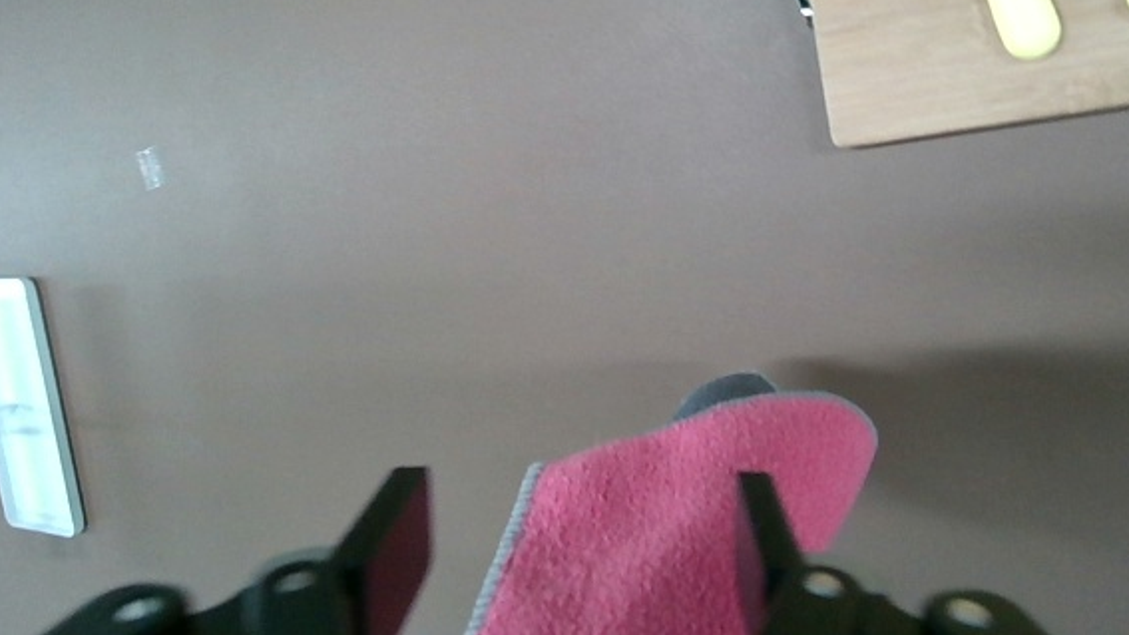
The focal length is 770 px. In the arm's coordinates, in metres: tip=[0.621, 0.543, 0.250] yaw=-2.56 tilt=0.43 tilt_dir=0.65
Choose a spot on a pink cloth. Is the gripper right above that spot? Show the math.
Pink cloth: pixel (608, 600)
Spot straight below the gripper: (817, 277)
Error right in the picture ~ 0.003 m
Error up in the picture ~ -0.023 m
Picture right, in the arm's axes = (cos(yaw), sin(yaw)) = (cos(-2.56), sin(-2.56)) = (-0.836, -0.549)
Picture up, in the arm's axes = (-sin(yaw), cos(yaw)) = (0.549, -0.836)
Move = error right * picture right + error up * picture up = 0.003 * (-0.836, -0.549) + (-0.023) * (0.549, -0.836) = (-0.015, 0.018) m
Goal = tip + move = (0.621, 0.543) + (-0.015, 0.018) = (0.606, 0.561) m
Length of the move = sqrt((-0.015)**2 + 0.018**2) = 0.023 m
Lined up (within 0.02 m)? 0.023 >= 0.02, so no
